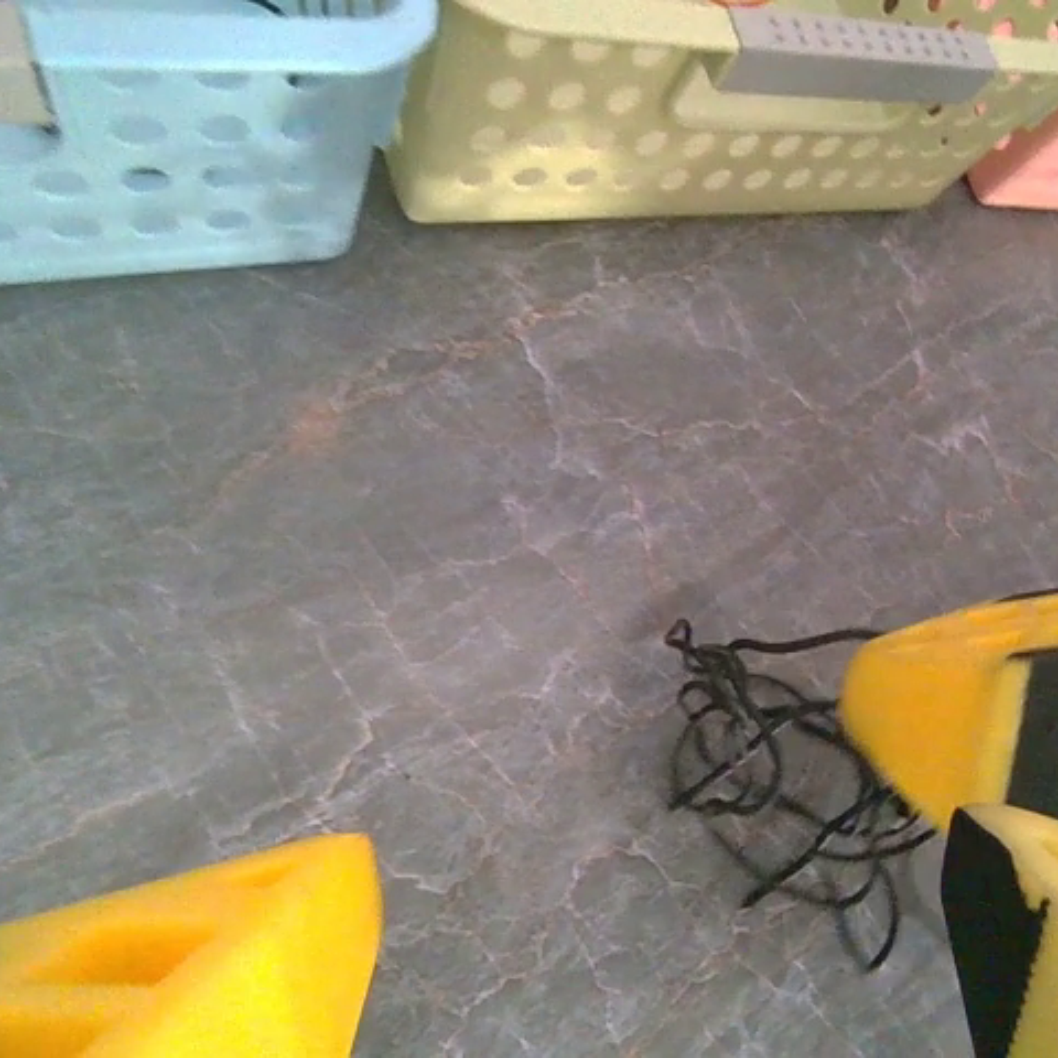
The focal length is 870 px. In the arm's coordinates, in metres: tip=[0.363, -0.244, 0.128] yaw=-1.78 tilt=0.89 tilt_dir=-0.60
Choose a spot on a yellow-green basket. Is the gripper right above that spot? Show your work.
Yellow-green basket: at (549, 109)
Going straight down, the gripper lands at: (446, 852)
Gap right in the picture ≈ 0.001 m
Gap up in the picture ≈ 0.159 m
Picture right, in the arm's axes = (cos(yaw), sin(yaw)) = (cos(-1.78), sin(-1.78)) = (-0.208, -0.978)
Picture up, in the arm's axes = (-sin(yaw), cos(yaw)) = (0.978, -0.208)
Move = gap right × picture right + gap up × picture up = 0.001 × (-0.208, -0.978) + 0.159 × (0.978, -0.208) = (0.155, -0.034) m
Target = tip + move = (0.363, -0.244) + (0.155, -0.034) = (0.518, -0.278) m
Distance to move = √(0.155² + (-0.034)²) = 0.159 m
Lined up (within 0.02 m)? 0.159 ≥ 0.02, so no
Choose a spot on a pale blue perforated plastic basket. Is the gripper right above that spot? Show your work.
Pale blue perforated plastic basket: at (214, 133)
Going straight down, the gripper lands at: (446, 852)
Gap right in the picture ≈ -0.064 m
Gap up in the picture ≈ 0.128 m
Picture right, in the arm's axes = (cos(yaw), sin(yaw)) = (cos(-1.78), sin(-1.78)) = (-0.208, -0.978)
Picture up, in the arm's axes = (-sin(yaw), cos(yaw)) = (0.978, -0.208)
Move = gap right × picture right + gap up × picture up = -0.064 × (-0.208, -0.978) + 0.128 × (0.978, -0.208) = (0.138, 0.036) m
Target = tip + move = (0.363, -0.244) + (0.138, 0.036) = (0.501, -0.208) m
Distance to move = √(0.138² + 0.036²) = 0.143 m
Lined up (within 0.02 m)? 0.143 ≥ 0.02, so no
